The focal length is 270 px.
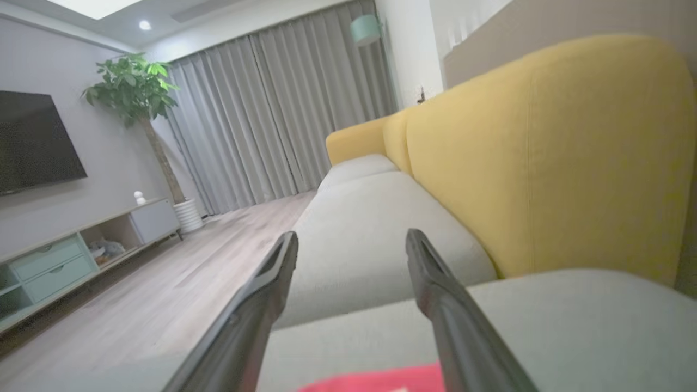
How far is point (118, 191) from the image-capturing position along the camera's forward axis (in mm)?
2582

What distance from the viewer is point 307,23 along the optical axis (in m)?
3.146

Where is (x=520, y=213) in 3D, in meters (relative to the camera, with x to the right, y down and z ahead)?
(0.305, -0.007, 0.474)

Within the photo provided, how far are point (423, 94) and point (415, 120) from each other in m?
1.015

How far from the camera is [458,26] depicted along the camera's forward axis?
1.441m

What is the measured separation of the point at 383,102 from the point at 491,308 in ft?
11.262

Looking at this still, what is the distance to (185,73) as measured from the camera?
10.943 ft

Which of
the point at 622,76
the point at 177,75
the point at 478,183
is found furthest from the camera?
the point at 177,75

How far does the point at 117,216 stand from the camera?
2.273m

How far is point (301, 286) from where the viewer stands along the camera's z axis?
0.587 metres

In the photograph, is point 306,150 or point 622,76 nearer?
point 622,76

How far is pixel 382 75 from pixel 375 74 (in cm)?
8.1

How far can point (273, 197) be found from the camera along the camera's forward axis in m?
3.771

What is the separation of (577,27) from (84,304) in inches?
112.65

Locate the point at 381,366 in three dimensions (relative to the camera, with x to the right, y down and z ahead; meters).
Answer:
(0.036, 0.160, 0.287)

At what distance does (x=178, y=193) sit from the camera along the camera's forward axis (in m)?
3.092

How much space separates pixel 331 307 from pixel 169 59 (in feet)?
13.386

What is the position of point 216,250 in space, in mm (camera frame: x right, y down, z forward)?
(-1080, 271, 2175)

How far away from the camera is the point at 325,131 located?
3498mm

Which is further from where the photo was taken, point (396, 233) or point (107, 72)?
point (107, 72)

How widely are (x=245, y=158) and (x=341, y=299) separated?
3.509 meters

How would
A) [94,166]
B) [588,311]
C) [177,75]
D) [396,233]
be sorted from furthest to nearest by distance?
[177,75] > [94,166] > [396,233] > [588,311]

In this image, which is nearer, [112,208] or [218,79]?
[112,208]
